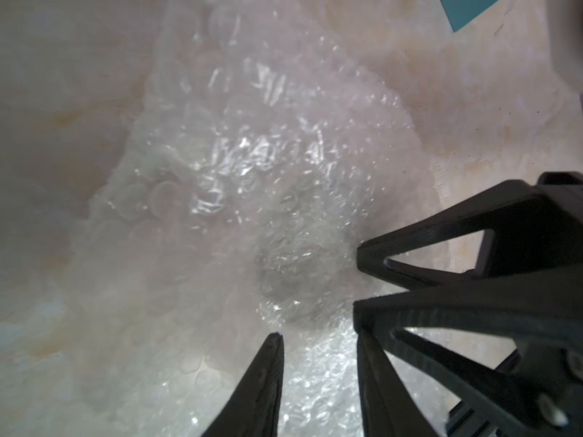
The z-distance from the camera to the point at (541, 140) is 308 mm.
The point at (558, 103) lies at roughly 319 mm from the camera.
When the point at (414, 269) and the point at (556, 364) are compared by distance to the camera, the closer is the point at (556, 364).
